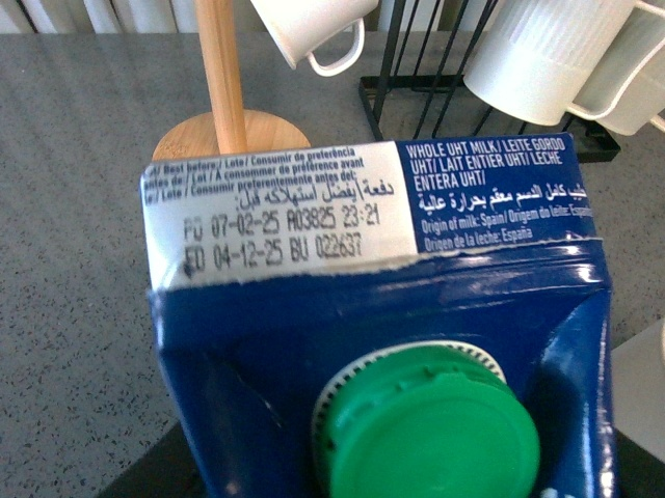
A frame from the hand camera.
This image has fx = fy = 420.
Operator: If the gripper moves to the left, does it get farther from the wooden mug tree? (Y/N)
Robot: N.
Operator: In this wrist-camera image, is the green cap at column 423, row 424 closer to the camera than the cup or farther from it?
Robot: Closer.
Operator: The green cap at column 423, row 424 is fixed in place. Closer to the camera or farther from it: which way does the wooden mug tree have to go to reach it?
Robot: Closer.
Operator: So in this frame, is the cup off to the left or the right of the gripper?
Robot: Left.
